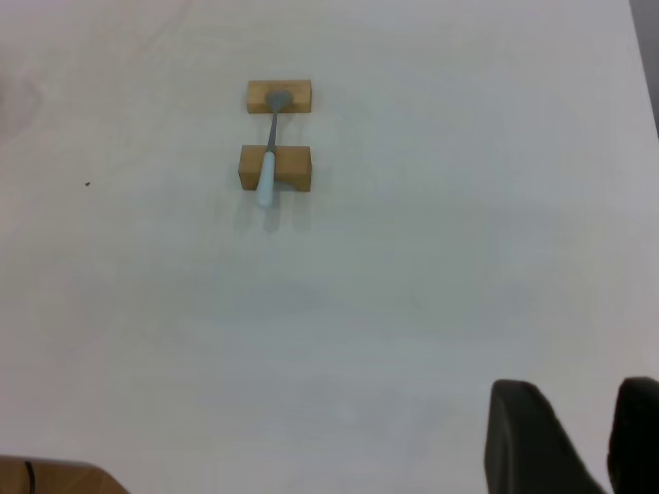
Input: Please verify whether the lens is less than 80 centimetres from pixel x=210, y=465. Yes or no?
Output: Yes.
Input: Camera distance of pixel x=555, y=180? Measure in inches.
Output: 21.6 inches.
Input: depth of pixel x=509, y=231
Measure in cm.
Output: 52.7 centimetres.
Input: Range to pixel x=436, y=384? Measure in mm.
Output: 468 millimetres.
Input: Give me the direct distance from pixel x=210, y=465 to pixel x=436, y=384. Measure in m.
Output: 0.174 metres.
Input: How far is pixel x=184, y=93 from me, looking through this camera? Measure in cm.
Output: 61.9 centimetres.
